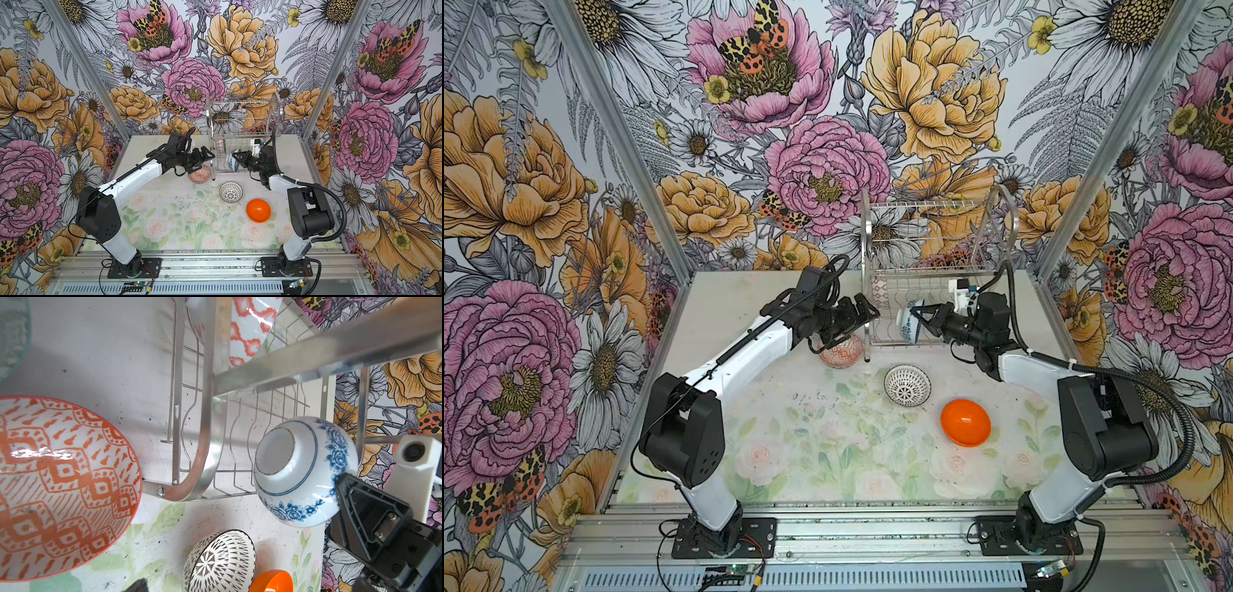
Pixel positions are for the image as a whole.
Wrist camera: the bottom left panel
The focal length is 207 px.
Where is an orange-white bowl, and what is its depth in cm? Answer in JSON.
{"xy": [44, 488], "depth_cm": 17.5}
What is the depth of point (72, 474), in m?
0.187
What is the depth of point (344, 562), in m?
0.678
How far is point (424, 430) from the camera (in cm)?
54.9
